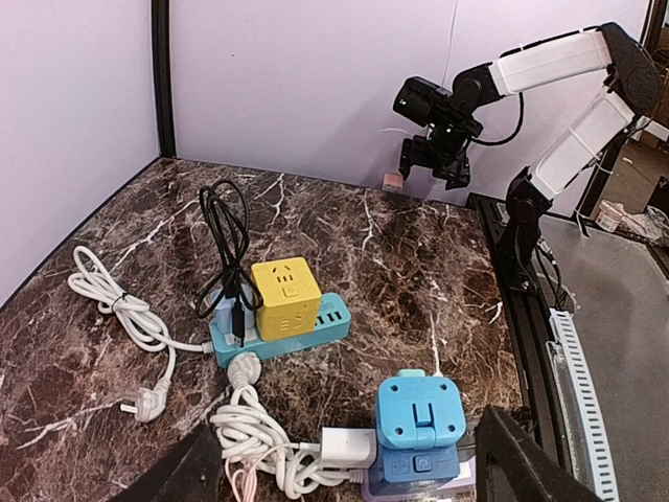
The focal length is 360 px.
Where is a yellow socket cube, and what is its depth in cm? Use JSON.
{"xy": [286, 284], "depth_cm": 34.9}
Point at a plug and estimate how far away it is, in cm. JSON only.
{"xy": [150, 402], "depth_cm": 29.2}
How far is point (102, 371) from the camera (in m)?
0.34
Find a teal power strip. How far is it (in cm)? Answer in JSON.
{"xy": [332, 321], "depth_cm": 40.5}
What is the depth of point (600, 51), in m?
0.33
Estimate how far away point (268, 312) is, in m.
0.33
